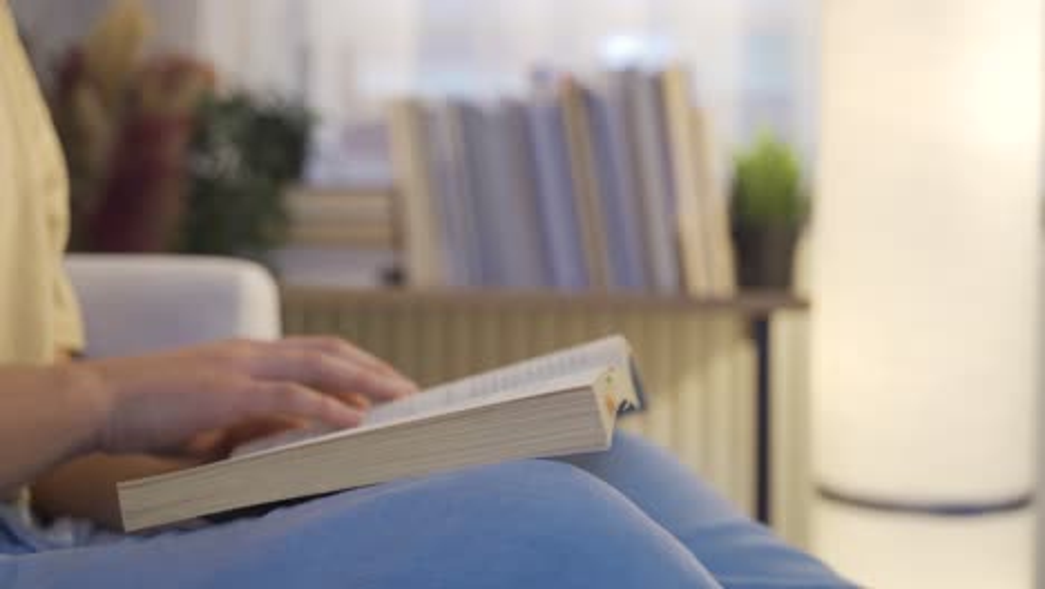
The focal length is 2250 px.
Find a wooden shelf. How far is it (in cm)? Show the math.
Pixel: (559, 300)
Edges: (282, 295), (809, 304)
Apparent span = sqrt((809 - 282)^2 + (304 - 295)^2) = 527 px
Actual span: about 49.8 cm
Distance from the camera = focal length * actual span / apparent span = 2250 * 49.8 / 527 = 212.6 cm
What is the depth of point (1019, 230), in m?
1.878
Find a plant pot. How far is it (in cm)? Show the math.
Pixel: (767, 255)
Edges: (758, 288), (771, 226)
Apparent span = sqrt((771 - 758)^2 + (288 - 226)^2) = 63 px
Actual span: about 6.4 cm
Distance from the camera = focal length * actual span / apparent span = 2250 * 6.4 / 63 = 228.6 cm
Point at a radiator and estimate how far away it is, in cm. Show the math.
Pixel: (530, 326)
Edges: (289, 291), (753, 398)
Apparent span = sqrt((753 - 289)^2 + (398 - 291)^2) = 476 px
Actual span: about 50.3 cm
Distance from the camera = focal length * actual span / apparent span = 2250 * 50.3 / 476 = 237.8 cm
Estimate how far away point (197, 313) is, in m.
1.740
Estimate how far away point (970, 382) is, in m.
1.860
